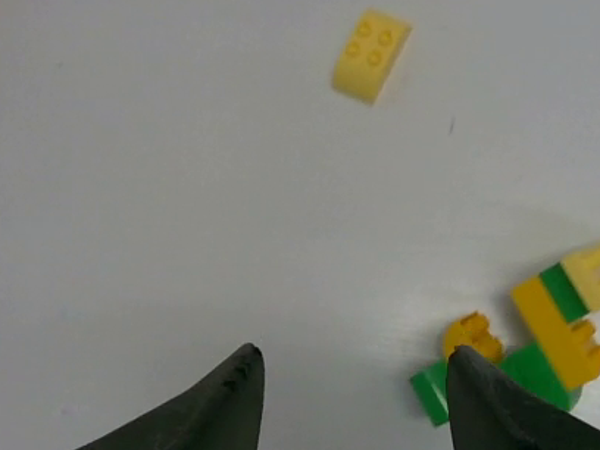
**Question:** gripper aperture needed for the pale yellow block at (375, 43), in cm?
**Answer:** It's about 3.5 centimetres across.

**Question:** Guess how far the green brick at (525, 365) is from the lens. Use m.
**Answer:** The green brick at (525, 365) sits about 0.323 metres away.

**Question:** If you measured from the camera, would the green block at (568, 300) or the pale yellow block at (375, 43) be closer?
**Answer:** The green block, it seems.

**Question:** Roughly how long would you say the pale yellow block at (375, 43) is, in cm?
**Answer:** Maybe 6.1 centimetres.

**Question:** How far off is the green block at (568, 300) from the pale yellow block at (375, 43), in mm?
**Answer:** I get 217 millimetres.

